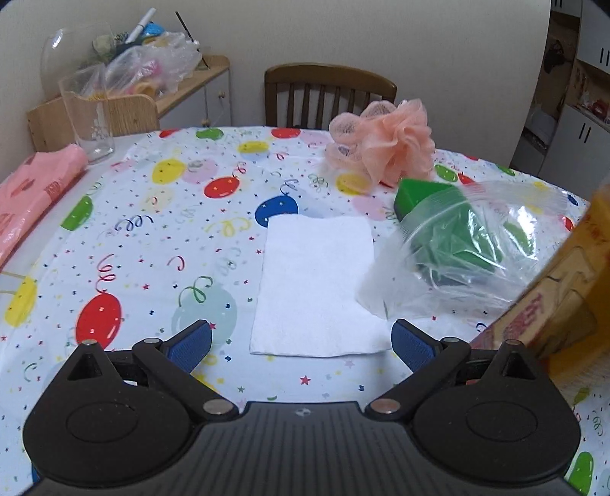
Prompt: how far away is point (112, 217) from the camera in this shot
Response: Looks like 24.1 cm.

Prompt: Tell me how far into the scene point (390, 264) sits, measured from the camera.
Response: The depth is 21.5 cm.

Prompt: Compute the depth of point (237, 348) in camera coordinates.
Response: Its depth is about 16.2 cm.

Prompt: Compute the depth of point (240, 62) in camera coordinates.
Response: The depth is 81.5 cm.

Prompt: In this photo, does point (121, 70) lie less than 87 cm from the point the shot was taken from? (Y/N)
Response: Y

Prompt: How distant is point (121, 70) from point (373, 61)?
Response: Estimated: 80.3 cm.

